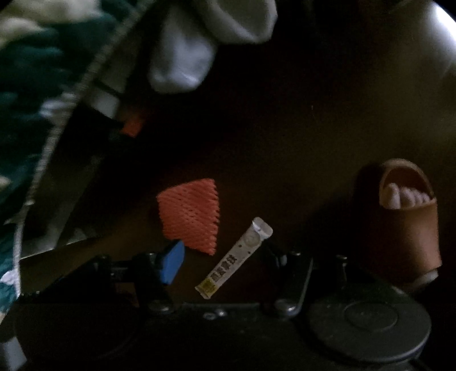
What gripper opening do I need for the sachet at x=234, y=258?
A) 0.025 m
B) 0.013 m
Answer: A)
